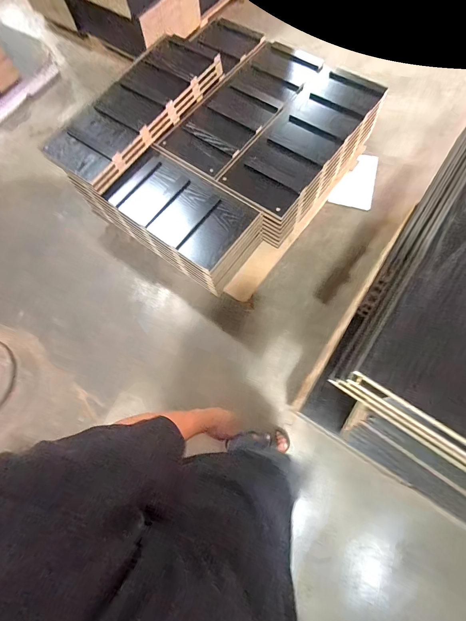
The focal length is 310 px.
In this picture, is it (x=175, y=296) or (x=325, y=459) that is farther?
(x=175, y=296)

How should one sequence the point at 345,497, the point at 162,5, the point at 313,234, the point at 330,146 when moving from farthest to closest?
the point at 162,5 > the point at 313,234 > the point at 330,146 > the point at 345,497

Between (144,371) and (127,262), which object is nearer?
(144,371)

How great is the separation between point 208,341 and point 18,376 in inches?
35.90

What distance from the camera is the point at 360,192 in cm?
161.1

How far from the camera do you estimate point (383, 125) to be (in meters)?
1.929

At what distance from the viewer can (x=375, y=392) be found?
1.620 feet

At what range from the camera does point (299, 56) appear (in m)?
1.636

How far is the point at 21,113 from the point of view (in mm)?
2136

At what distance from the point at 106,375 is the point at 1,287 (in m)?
0.747

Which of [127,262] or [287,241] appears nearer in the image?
[287,241]

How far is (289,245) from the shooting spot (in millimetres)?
1545

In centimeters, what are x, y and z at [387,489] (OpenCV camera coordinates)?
(58.4, 67.6, 116.7)

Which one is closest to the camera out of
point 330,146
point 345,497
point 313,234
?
point 345,497

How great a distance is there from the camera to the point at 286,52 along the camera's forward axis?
162.6cm

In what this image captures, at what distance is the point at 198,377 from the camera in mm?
1320

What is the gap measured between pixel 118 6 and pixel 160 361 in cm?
205.6

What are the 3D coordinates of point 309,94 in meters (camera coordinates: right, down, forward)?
(0.362, -1.028, 1.470)

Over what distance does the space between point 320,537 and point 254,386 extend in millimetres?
615

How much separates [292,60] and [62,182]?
1.519m

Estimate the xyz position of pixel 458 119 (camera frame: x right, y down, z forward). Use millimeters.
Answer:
(1302, -1103, 1789)

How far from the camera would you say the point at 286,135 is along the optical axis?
4.564 feet

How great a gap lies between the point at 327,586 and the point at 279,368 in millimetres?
801
